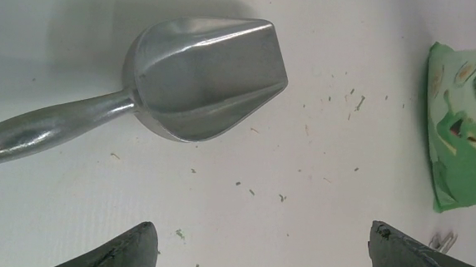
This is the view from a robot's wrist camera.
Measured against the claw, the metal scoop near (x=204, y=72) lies left.
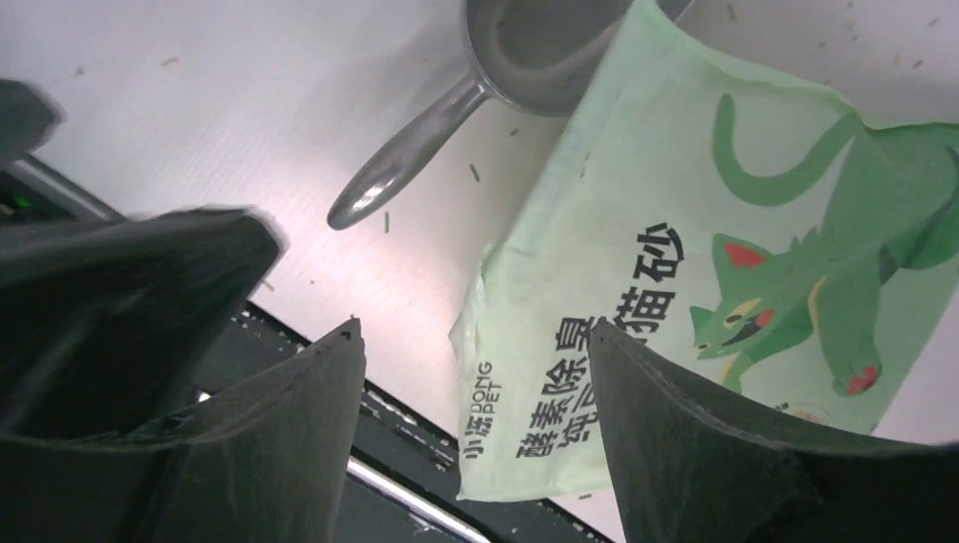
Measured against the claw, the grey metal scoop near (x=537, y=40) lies right.
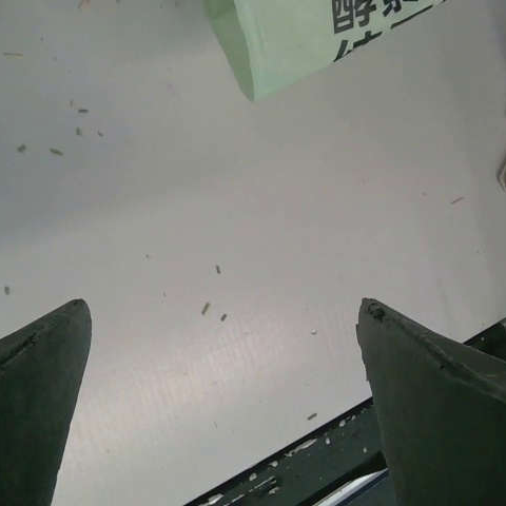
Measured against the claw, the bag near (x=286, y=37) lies right.
